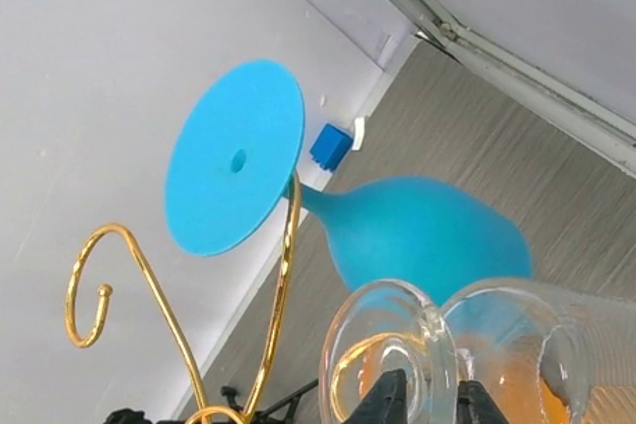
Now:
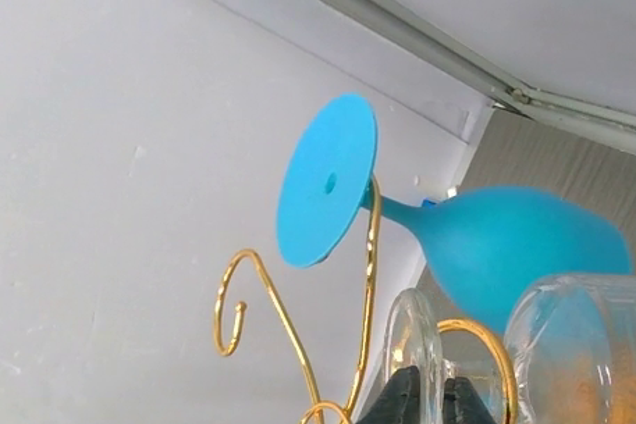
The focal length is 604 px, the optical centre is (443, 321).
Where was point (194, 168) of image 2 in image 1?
[53, 38]
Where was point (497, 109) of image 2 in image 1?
[422, 40]
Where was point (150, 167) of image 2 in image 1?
out of view
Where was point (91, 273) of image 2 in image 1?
out of view
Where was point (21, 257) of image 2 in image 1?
out of view
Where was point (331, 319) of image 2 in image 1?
hidden
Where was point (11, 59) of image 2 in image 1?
out of view
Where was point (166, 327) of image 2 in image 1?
out of view
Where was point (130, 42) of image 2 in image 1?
out of view
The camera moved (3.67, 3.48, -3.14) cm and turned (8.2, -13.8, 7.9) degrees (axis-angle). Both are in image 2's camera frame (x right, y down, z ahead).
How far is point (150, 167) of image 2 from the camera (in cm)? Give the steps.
In image 1: out of view, so can't triangulate
Estimated depth ≈ 53.9 cm
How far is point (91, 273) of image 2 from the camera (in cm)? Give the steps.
In image 1: out of view, so can't triangulate
Estimated depth ≈ 55.1 cm
